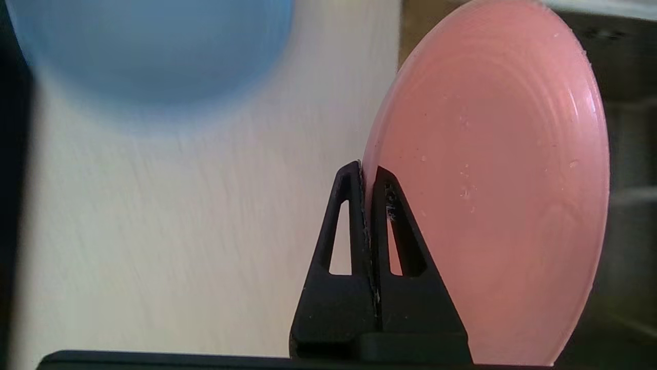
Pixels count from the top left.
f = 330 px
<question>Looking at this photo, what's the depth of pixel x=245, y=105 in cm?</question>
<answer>28.5 cm</answer>
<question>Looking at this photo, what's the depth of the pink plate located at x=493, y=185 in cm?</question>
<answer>18.3 cm</answer>
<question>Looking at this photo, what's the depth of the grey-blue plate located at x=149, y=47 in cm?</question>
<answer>28.1 cm</answer>
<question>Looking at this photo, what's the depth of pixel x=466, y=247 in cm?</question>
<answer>18.1 cm</answer>
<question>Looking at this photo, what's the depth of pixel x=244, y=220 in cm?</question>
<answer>27.6 cm</answer>
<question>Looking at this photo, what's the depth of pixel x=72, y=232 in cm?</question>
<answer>25.8 cm</answer>
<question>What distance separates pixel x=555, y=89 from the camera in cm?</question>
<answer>18.3 cm</answer>
